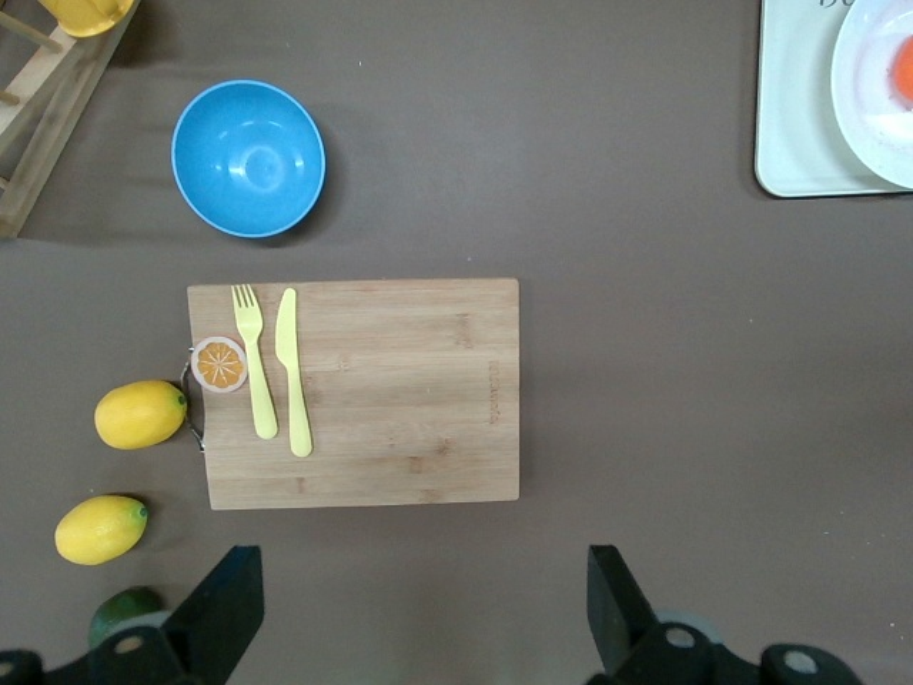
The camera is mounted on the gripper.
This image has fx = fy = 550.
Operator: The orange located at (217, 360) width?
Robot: 5.5 cm
